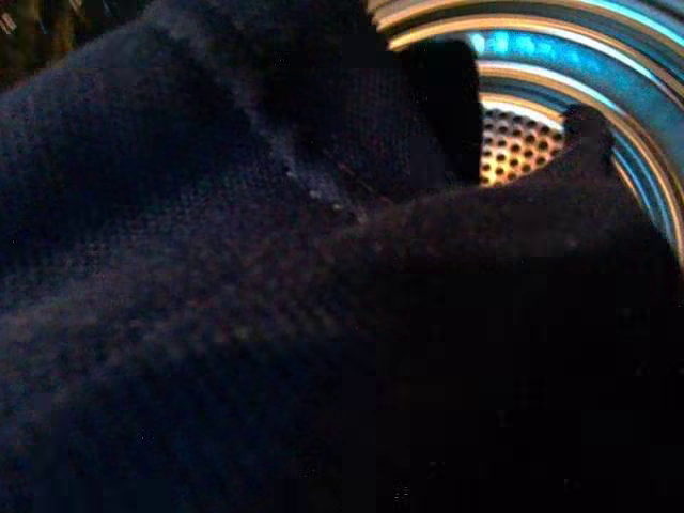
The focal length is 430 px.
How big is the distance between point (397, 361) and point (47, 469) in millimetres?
45

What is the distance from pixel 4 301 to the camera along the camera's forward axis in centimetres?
6.7

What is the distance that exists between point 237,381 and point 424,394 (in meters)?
0.027

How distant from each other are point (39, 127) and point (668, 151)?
1.568 feet

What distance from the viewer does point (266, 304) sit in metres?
0.063

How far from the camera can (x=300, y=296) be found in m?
0.064

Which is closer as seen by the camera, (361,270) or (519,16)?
(361,270)

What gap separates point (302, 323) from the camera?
6.1 centimetres

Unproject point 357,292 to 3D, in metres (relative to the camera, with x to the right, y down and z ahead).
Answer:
(0.002, 0.006, 0.066)

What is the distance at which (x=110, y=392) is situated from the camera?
5.6 centimetres

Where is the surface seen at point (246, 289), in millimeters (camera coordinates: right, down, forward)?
(-14, 6, 65)

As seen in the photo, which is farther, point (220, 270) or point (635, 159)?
point (635, 159)

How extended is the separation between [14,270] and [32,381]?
0.065 ft

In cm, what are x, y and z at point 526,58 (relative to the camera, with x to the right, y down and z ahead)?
(18.4, -19.3, 42.9)

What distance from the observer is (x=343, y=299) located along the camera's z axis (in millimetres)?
65

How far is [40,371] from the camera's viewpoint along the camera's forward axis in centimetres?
5.7

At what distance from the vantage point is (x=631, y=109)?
39.7cm

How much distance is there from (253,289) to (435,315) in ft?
0.093

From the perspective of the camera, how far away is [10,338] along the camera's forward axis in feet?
0.202

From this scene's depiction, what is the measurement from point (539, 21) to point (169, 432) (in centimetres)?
47.6
